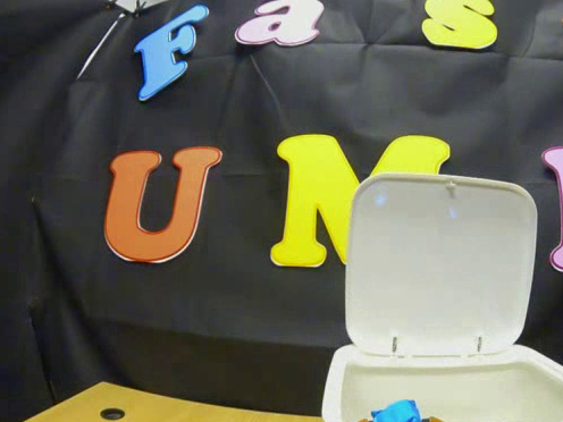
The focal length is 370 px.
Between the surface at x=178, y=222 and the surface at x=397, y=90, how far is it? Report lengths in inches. 21.2 in
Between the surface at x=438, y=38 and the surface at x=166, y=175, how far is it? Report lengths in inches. 26.9 in
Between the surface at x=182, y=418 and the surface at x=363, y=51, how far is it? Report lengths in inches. 35.8 in
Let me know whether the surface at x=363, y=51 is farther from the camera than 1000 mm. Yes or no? No.
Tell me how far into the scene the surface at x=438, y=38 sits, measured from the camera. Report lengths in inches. Around 26.9 in.
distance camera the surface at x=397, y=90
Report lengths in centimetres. The depth is 69.2 cm.
